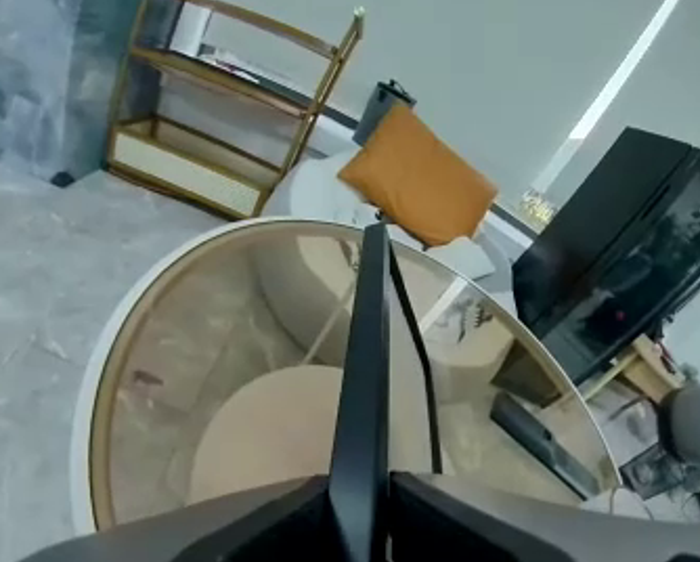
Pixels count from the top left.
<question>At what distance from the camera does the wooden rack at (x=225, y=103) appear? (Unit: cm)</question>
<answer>118.7 cm</answer>
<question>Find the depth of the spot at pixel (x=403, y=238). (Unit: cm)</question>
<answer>108.4 cm</answer>
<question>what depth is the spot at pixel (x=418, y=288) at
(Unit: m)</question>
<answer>0.509 m</answer>
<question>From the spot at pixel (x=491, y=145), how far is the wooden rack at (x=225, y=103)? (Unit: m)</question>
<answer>1.185 m</answer>
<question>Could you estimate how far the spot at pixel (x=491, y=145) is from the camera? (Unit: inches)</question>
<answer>54.4 in</answer>
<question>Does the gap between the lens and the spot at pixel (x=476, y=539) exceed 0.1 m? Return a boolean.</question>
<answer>false</answer>
